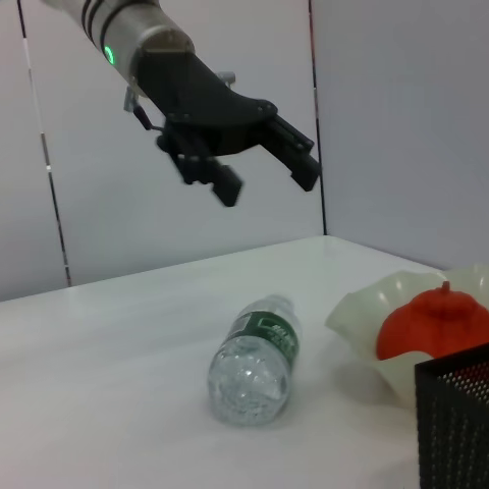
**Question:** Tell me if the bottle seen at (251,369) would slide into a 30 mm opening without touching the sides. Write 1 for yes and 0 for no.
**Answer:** 0

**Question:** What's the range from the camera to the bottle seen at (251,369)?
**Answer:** 436 mm

